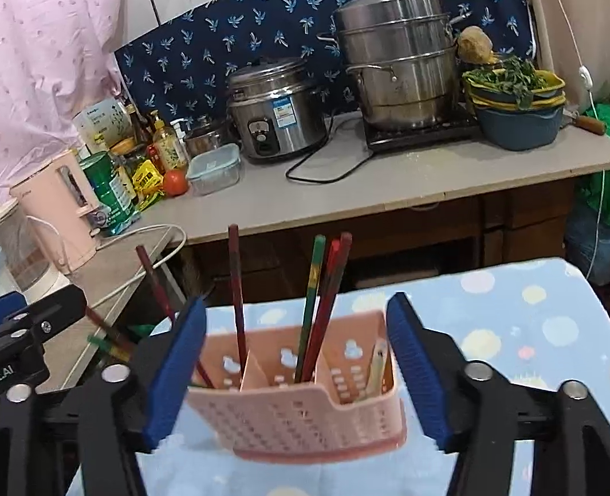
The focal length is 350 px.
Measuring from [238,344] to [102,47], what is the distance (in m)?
1.19

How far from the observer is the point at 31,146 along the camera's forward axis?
0.72 m

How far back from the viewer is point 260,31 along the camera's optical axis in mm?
968

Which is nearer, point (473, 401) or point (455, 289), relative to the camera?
point (473, 401)

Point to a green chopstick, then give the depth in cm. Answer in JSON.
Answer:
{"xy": [310, 305], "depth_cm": 27.4}

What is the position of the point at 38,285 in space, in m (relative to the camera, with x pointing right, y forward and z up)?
(-0.526, 0.558, -0.088)

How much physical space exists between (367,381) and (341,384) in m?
0.03

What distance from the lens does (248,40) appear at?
3.254 feet

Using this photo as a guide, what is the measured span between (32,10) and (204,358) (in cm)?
112.8

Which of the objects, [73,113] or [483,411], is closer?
[483,411]

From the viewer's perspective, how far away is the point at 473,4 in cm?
79.8

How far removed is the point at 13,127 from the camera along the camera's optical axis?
64.2 centimetres

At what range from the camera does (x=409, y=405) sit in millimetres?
339

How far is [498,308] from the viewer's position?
0.40 m

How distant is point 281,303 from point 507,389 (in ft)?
1.57

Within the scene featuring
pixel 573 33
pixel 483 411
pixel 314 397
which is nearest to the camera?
pixel 483 411

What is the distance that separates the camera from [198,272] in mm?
923

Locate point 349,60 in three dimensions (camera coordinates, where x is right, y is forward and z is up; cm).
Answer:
(10.6, 74.1, 43.2)
